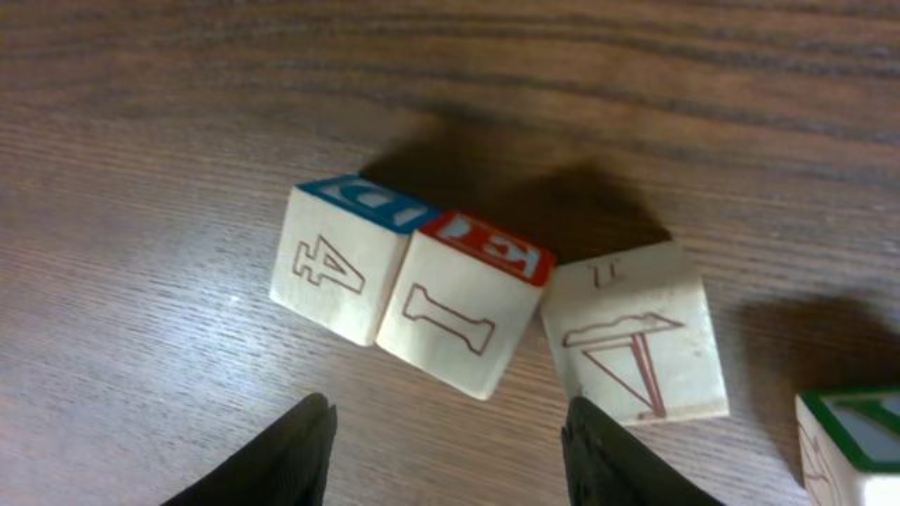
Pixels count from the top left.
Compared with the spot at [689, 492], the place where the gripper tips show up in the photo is higher.
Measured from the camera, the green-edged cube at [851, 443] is 9.1 centimetres away.
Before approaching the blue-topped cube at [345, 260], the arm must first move 2.3 centimetres left and 2.6 centimetres up.
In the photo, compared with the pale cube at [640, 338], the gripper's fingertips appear lower.
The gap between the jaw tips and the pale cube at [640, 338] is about 4.3 centimetres.
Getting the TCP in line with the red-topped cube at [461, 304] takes 0.3 centimetres right and 2.0 centimetres up.
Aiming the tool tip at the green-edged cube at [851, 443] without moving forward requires 8.2 centimetres right and 0.2 centimetres down.
